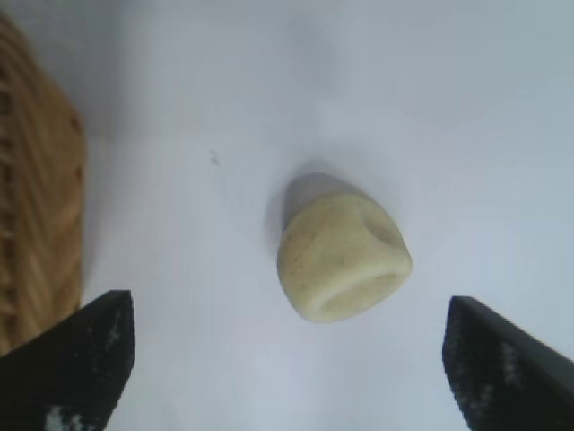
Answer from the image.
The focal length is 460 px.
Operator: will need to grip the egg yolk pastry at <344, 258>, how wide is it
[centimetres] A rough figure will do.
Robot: Around 6 centimetres across.
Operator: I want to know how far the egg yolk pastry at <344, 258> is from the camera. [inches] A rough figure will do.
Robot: 8 inches from the camera.
